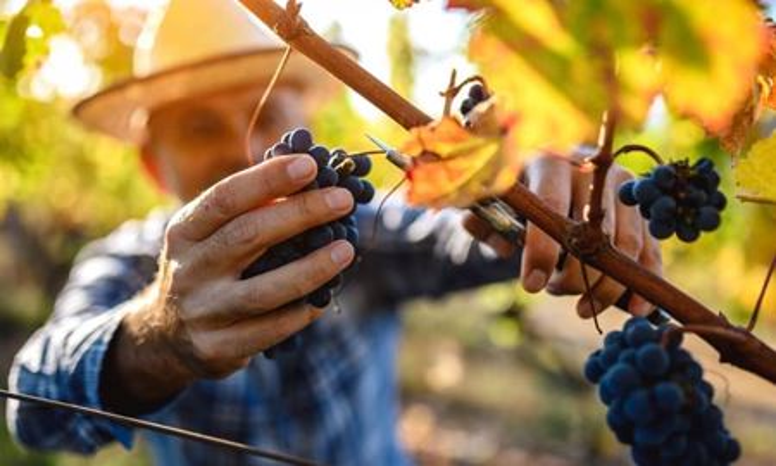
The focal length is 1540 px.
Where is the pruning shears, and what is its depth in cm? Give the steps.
Location: (504, 221)
Opposite edges: (366, 135), (666, 321)
Apparent size = √((666 − 366)² + (321 − 135)²) = 353 px
Real size ≈ 18.6 cm
Distance from the camera = focal length × real size / apparent size = 1540 × 18.6 / 353 = 81.1 cm
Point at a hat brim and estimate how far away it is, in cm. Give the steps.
Location: (197, 81)
Opposite edges: (73, 113), (352, 54)
Apparent size = √((352 − 73)² + (113 − 54)²) = 285 px
Real size ≈ 36.5 cm
Distance from the camera = focal length × real size / apparent size = 1540 × 36.5 / 285 = 197.2 cm
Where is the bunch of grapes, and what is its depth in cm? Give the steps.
Location: (325, 233)
Opposite edges: (283, 349), (335, 149)
Apparent size = √((335 − 283)² + (349 − 149)²) = 207 px
Real size ≈ 11.4 cm
Distance from the camera = focal length × real size / apparent size = 1540 × 11.4 / 207 = 84.8 cm
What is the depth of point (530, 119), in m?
0.66
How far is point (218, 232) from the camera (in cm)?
84.5
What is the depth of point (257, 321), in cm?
85.4
